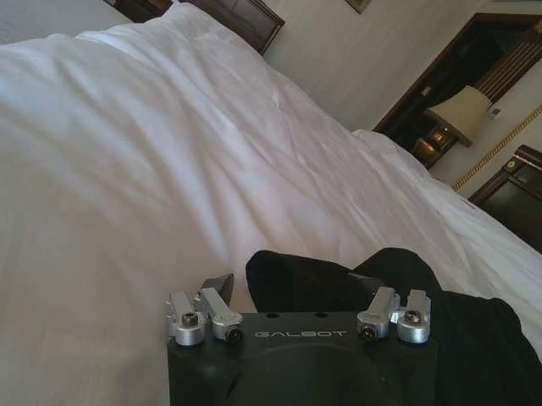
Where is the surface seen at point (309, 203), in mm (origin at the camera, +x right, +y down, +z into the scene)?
(34, -4, 314)

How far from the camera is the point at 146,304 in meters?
0.14

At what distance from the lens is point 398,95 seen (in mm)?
3716

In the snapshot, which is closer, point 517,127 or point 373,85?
point 517,127

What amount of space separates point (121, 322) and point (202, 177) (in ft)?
0.46

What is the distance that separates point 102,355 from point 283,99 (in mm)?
749

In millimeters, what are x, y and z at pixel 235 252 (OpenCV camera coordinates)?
(-24, 29, 212)

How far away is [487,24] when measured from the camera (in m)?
3.14

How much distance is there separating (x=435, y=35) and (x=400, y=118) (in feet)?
2.89

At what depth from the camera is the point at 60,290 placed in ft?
0.40

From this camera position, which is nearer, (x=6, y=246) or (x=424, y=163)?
(x=6, y=246)

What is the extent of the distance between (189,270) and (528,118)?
112.80 inches

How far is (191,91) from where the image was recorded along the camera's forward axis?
1.267ft

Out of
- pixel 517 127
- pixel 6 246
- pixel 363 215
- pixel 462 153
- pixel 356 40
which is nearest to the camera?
pixel 6 246

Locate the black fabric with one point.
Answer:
[461, 326]

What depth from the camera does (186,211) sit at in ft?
0.70

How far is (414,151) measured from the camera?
2698 millimetres

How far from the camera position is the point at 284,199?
0.988 feet
